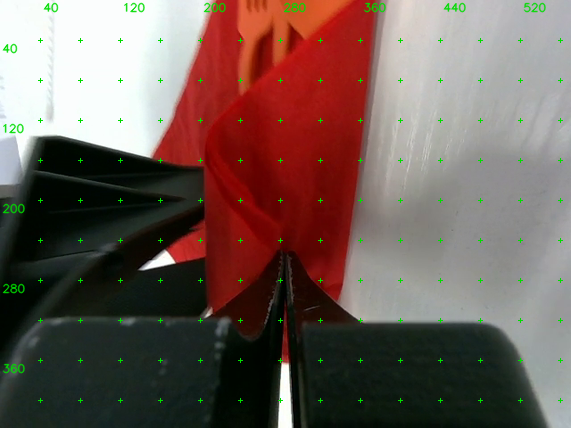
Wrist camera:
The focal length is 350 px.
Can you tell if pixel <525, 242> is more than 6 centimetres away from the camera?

Yes

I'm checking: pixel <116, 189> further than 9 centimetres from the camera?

Yes

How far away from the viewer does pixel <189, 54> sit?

~20 centimetres

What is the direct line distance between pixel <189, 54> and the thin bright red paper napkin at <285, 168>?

~10 centimetres

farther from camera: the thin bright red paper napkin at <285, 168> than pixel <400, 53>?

Yes

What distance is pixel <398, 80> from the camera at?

~12 centimetres

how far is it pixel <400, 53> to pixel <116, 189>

~11 centimetres

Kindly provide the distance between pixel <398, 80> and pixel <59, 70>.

~35 centimetres

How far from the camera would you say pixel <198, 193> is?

~15 centimetres

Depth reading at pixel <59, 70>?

~34 centimetres

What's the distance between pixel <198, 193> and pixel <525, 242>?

~12 centimetres

